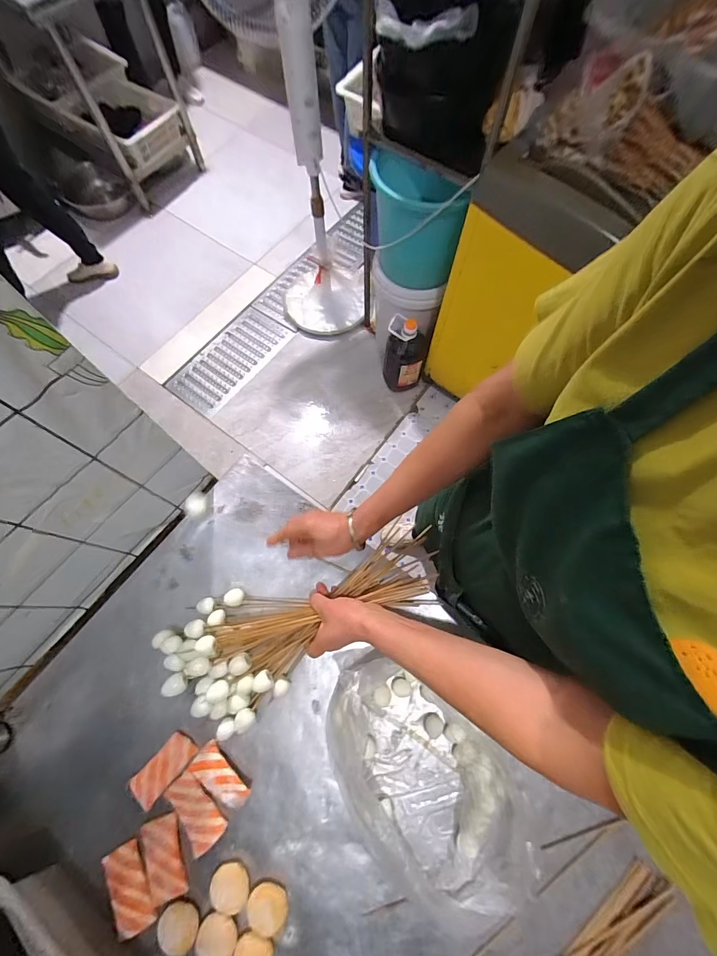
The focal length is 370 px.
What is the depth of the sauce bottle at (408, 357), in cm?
133.3
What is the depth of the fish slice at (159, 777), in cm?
47.9
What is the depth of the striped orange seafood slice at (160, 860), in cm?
44.4
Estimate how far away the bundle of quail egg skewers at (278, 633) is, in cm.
50.6
